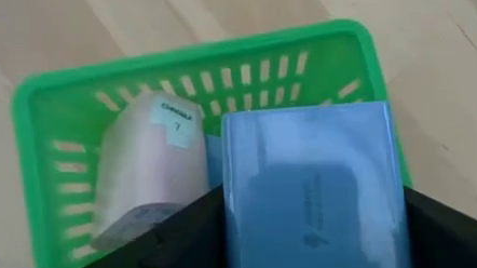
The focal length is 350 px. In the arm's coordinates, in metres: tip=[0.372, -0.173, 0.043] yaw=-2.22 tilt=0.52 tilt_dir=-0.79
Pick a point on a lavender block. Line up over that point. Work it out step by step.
Lavender block: at (315, 216)
Spot straight below the gripper: (315, 198)
Offset right in the image ≈ -0.005 m
Offset up in the image ≈ -0.004 m
Image right, in the arm's axes = (cos(yaw), sin(yaw)) = (cos(-2.22), sin(-2.22)) = (-0.605, -0.797)
Image up, in the arm's axes = (-sin(yaw), cos(yaw)) = (0.797, -0.605)
Move = offset right × image right + offset up × image up = -0.005 × (-0.605, -0.797) + (-0.004) × (0.797, -0.605) = (0.000, 0.006) m
Target = tip + move = (0.372, -0.173) + (0.000, 0.006) = (0.372, -0.167) m
Distance to move = √(0.000² + 0.006²) = 0.006 m
Lined up before the move (within 0.02 m)? 0.006 < 0.02, so yes
